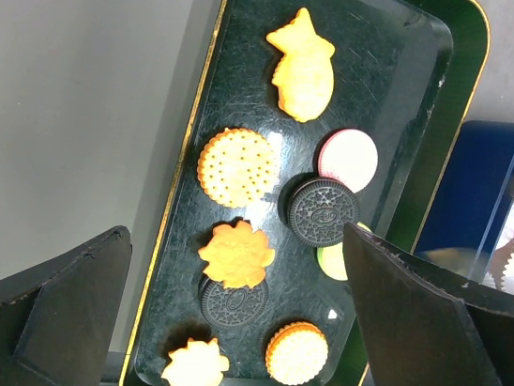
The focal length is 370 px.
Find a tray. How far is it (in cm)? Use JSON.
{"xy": [403, 86], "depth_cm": 25.3}
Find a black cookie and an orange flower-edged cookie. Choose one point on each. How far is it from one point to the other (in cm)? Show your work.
Black cookie: at (323, 205), depth: about 23.6 cm
Orange flower-edged cookie: at (237, 254), depth: about 22.4 cm
Difference in the image plane: about 6.2 cm
Depth difference = 23.6 - 22.4 = 1.2 cm
Total distance = sqrt(difference in the image plane^2 + depth difference^2) = sqrt(6.2^2 + 1.2^2) = 6.3 cm
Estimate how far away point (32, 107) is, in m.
0.194
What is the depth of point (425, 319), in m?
0.082
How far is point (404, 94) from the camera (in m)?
0.255
